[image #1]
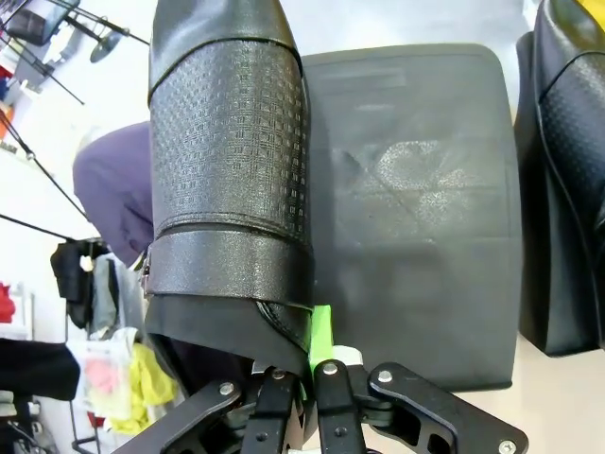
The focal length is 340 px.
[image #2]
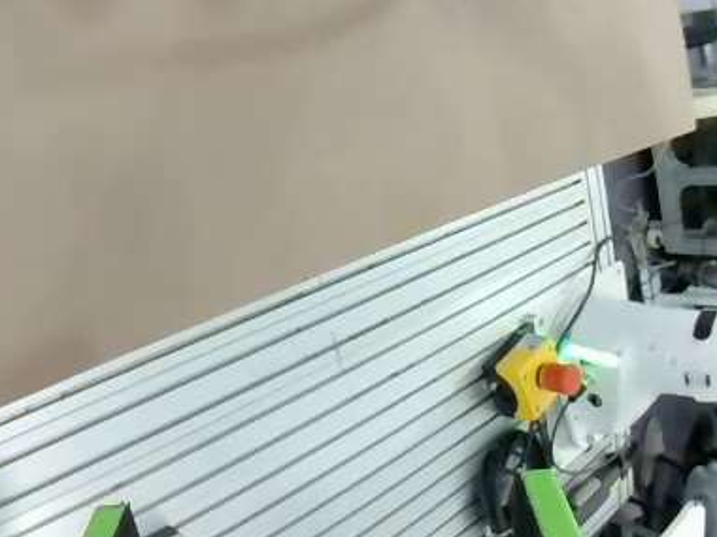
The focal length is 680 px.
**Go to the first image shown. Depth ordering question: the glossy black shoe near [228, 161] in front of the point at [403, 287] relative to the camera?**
Yes.

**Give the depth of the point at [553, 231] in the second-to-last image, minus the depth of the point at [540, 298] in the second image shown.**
-67.9 cm.

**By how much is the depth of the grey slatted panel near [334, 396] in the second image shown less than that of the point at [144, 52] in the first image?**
130.8 cm.

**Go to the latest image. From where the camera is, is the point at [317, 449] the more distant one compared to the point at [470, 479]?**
No.

